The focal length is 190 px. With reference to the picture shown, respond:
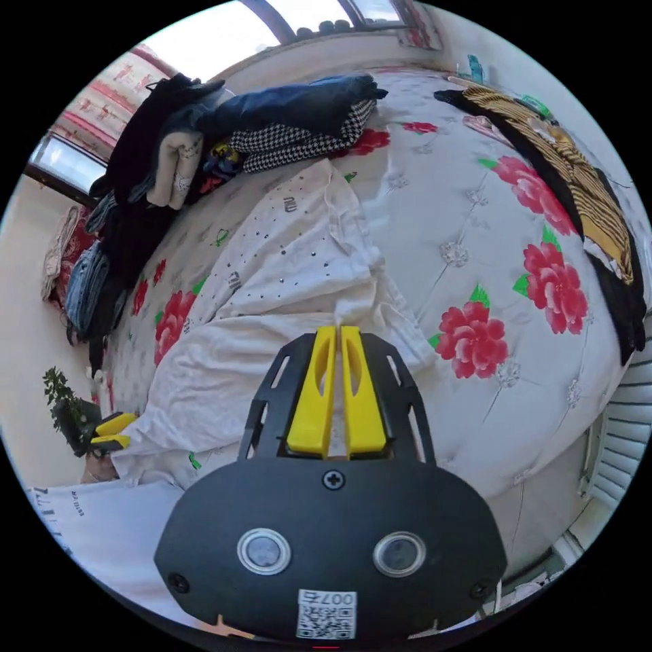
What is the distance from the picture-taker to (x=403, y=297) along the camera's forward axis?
0.200 m

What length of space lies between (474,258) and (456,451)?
0.221m

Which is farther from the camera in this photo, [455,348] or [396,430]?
[455,348]

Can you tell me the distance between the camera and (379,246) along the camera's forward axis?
0.728ft

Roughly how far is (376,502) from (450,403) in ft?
0.568

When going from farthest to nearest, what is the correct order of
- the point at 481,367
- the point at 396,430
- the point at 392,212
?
the point at 392,212 > the point at 481,367 > the point at 396,430

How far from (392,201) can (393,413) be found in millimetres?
281

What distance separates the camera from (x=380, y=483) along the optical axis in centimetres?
4.3

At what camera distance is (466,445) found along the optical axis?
5.91 inches

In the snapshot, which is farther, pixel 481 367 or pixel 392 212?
pixel 392 212

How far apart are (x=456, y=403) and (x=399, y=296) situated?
129mm

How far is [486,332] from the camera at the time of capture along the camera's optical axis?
165 mm

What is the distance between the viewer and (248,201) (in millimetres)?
339

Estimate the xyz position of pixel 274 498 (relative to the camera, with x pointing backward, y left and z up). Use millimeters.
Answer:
(-40, 14, -45)

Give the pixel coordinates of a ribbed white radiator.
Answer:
(617,434)

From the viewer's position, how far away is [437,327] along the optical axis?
18.5 centimetres

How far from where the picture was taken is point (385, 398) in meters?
0.074

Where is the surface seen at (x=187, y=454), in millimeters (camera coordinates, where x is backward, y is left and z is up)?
(-264, 268, -231)
